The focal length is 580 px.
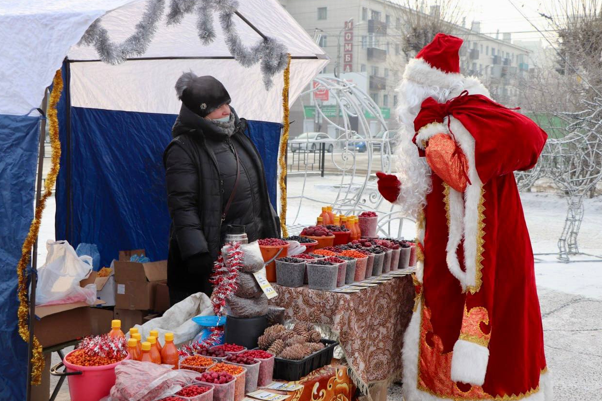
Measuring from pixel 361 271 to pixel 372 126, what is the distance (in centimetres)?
4251

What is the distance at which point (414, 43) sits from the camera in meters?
14.1

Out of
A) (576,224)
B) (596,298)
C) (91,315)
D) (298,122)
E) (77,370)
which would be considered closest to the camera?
(77,370)

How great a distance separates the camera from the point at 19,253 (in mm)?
2553

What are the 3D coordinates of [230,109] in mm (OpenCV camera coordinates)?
(-475, -611, 3885)

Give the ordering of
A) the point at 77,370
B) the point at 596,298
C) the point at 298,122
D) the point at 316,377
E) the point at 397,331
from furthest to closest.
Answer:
the point at 298,122 → the point at 596,298 → the point at 397,331 → the point at 316,377 → the point at 77,370

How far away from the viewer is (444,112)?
9.30 ft

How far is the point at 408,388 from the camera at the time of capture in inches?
117

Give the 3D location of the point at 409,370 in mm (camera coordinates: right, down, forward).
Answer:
(554, 873, 2962)

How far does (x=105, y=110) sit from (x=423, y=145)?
9.63 feet

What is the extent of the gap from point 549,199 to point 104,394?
1364 cm

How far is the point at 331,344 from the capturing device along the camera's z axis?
103 inches

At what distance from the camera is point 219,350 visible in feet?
7.67

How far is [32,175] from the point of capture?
101 inches

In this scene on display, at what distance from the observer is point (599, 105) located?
303 inches

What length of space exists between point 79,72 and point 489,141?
133 inches

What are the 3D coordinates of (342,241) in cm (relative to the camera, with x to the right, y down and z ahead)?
(25, 26, 358)

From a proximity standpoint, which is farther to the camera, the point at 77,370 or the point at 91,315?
the point at 91,315

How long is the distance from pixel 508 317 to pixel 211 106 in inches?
83.9

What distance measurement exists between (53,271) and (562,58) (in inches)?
483

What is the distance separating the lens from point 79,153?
15.2 ft

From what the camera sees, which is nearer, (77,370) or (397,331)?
(77,370)

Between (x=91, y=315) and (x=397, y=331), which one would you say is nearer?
(x=397, y=331)
